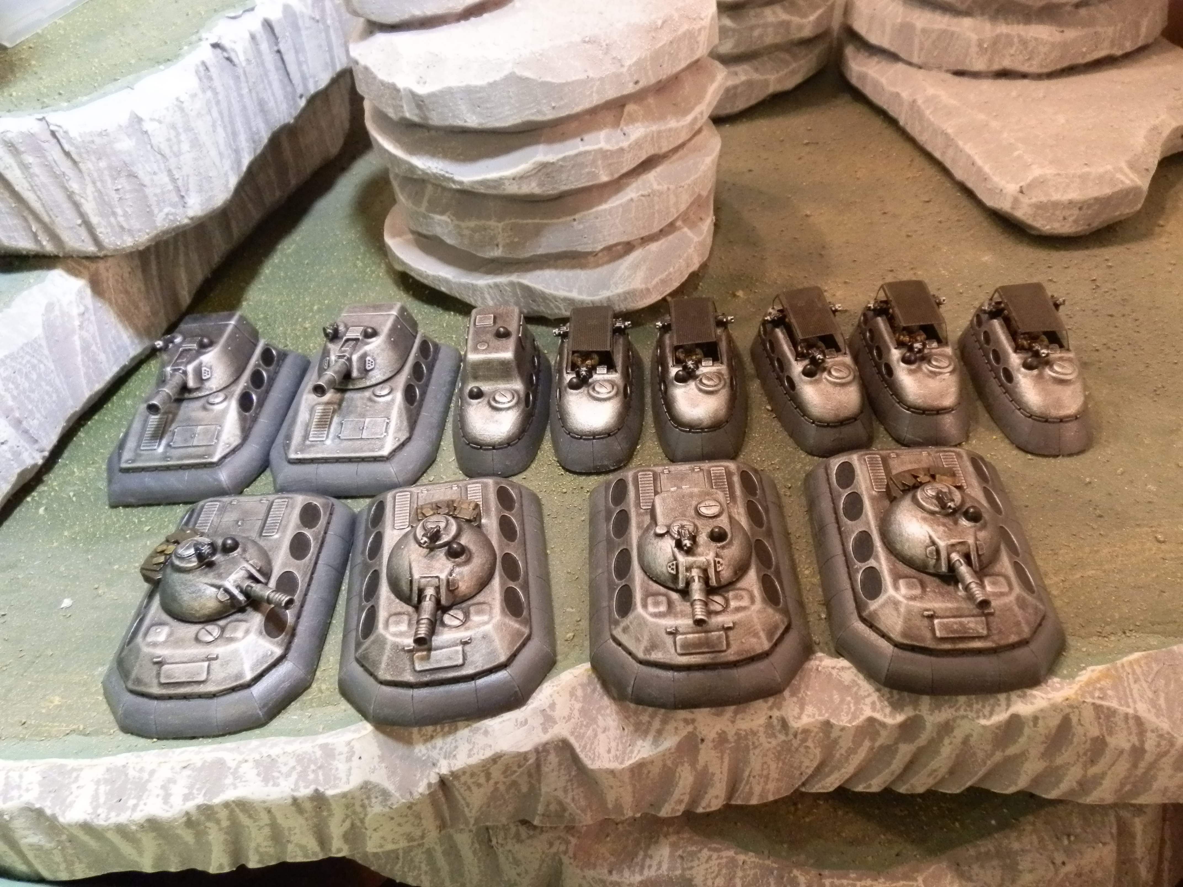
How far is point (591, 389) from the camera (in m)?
0.331
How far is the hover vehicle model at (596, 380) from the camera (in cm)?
34.4
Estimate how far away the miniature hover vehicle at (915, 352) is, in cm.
33.8
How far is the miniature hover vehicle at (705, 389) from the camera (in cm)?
34.2
